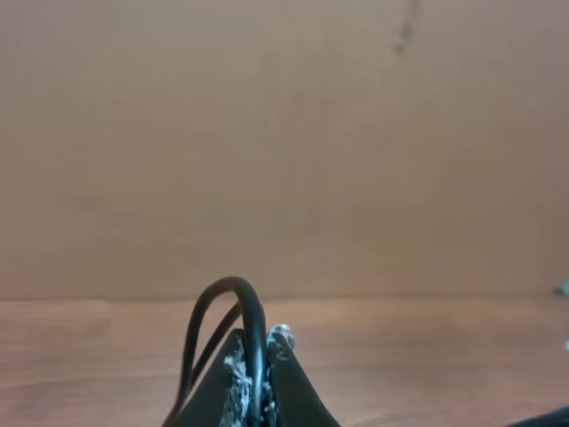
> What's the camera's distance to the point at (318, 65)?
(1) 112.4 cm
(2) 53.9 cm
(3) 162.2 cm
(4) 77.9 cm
(2) 53.9 cm
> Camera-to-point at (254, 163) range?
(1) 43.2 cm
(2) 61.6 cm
(2) 61.6 cm
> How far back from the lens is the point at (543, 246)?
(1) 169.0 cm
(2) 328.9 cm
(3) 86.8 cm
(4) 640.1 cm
(3) 86.8 cm
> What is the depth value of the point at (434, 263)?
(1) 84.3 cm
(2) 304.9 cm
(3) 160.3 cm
(1) 84.3 cm
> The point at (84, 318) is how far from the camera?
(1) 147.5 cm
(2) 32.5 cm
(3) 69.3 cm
(3) 69.3 cm
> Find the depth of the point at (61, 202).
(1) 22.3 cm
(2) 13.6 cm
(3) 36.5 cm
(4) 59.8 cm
(4) 59.8 cm
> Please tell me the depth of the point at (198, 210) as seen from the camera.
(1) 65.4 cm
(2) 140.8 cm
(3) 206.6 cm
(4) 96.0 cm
(1) 65.4 cm
